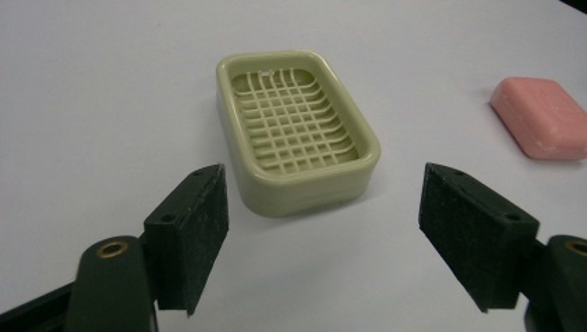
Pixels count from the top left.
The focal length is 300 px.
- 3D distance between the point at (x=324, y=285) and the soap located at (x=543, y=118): 0.214 meters
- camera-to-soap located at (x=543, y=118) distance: 0.229 meters
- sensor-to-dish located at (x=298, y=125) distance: 0.207 meters
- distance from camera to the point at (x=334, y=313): 0.150 meters
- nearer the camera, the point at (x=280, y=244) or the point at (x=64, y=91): The point at (x=280, y=244)
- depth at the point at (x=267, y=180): 0.158 meters
